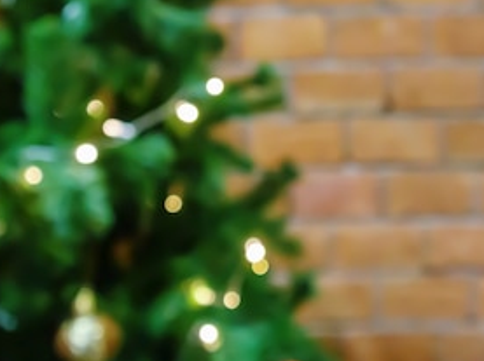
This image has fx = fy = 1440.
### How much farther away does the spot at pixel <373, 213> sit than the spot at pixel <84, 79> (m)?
1.00 metres

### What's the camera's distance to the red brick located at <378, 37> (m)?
3.31 metres

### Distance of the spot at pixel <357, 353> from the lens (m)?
3.31 metres

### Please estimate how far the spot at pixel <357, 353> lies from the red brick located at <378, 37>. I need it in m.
0.73 metres

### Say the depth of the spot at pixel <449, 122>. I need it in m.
3.33 metres

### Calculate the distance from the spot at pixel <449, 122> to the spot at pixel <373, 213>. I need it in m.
0.28 metres

